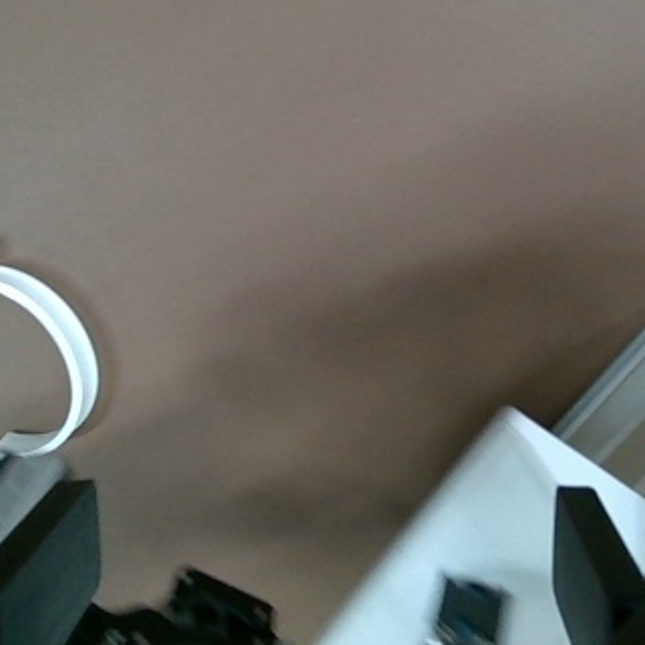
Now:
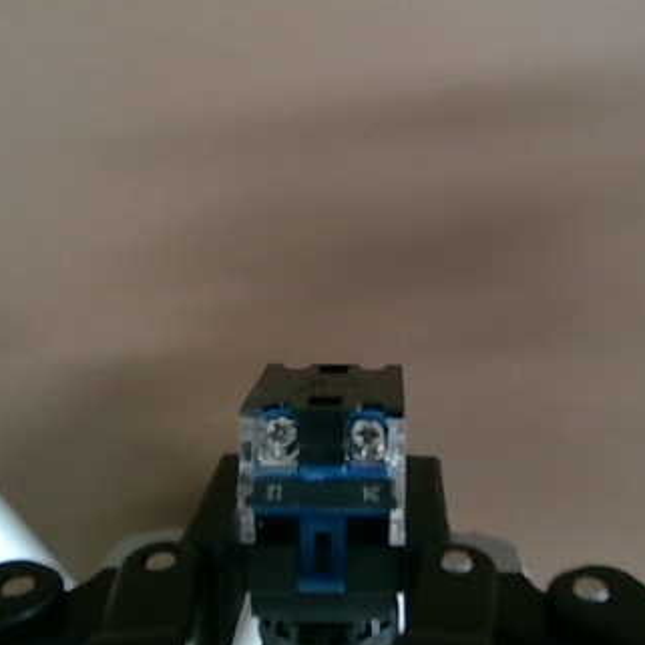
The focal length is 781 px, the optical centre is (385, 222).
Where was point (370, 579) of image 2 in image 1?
moved
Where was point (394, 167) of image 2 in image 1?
out of view
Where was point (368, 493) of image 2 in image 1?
moved
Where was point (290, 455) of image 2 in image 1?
moved
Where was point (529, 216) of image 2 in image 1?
out of view
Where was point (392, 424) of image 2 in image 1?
moved
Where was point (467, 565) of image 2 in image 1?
on the gripper
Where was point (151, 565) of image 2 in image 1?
on the gripper
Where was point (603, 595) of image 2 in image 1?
on the gripper
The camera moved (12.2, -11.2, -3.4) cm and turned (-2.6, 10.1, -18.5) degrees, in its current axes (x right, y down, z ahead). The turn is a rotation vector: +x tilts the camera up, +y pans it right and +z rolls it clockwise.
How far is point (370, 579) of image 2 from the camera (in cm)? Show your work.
Match in image 1: it moved, so can't triangulate
Depth by eye ≈ 13.2 cm
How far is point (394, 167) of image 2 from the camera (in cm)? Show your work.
Match in image 1: out of view, so can't triangulate
Depth by eye ≈ 47.3 cm
